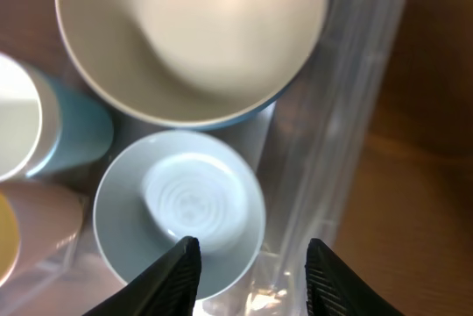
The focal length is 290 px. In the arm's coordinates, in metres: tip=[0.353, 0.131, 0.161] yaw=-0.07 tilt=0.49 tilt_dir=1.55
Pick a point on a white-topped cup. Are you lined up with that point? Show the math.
White-topped cup: at (3, 114)
Spot straight below the gripper: (254, 212)
Gap right in the image ≈ -0.153 m
Gap up in the image ≈ 0.064 m
Image right, in the arm's axes = (cos(yaw), sin(yaw)) = (cos(-0.07), sin(-0.07)) = (0.998, -0.070)
Image up, in the arm's axes = (-sin(yaw), cos(yaw)) = (0.070, 0.998)
Move = gap right × image right + gap up × image up = -0.153 × (0.998, -0.070) + 0.064 × (0.070, 0.998) = (-0.148, 0.075) m
New position = tip + move = (0.353, 0.131) + (-0.148, 0.075) = (0.205, 0.206) m
Distance to move = √((-0.148)² + 0.075²) = 0.166 m
Lined up (within 0.02 m)? 0.166 ≥ 0.02, so no
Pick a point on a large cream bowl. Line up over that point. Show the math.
Large cream bowl: at (191, 53)
Spot straight below the gripper: (254, 212)
Gap right in the image ≈ -0.054 m
Gap up in the image ≈ 0.131 m
Image right, in the arm's axes = (cos(yaw), sin(yaw)) = (cos(-0.07), sin(-0.07)) = (0.998, -0.070)
Image up, in the arm's axes = (-sin(yaw), cos(yaw)) = (0.070, 0.998)
Move = gap right × image right + gap up × image up = -0.054 × (0.998, -0.070) + 0.131 × (0.070, 0.998) = (-0.045, 0.135) m
New position = tip + move = (0.353, 0.131) + (-0.045, 0.135) = (0.308, 0.266) m
Distance to move = √((-0.045)² + 0.135²) = 0.142 m
Already lined up (within 0.02 m)? 0.142 ≥ 0.02, so no
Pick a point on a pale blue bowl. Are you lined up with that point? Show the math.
Pale blue bowl: at (180, 206)
Spot straight below the gripper: (254, 212)
Gap right in the image ≈ -0.065 m
Gap up in the image ≈ 0.000 m
Image right, in the arm's axes = (cos(yaw), sin(yaw)) = (cos(-0.07), sin(-0.07)) = (0.998, -0.070)
Image up, in the arm's axes = (-sin(yaw), cos(yaw)) = (0.070, 0.998)
Move = gap right × image right + gap up × image up = -0.065 × (0.998, -0.070) + 0.000 × (0.070, 0.998) = (-0.065, 0.005) m
New position = tip + move = (0.353, 0.131) + (-0.065, 0.005) = (0.288, 0.136) m
Distance to move = √((-0.065)² + 0.005²) = 0.065 m
Lined up (within 0.02 m)? 0.065 ≥ 0.02, so no
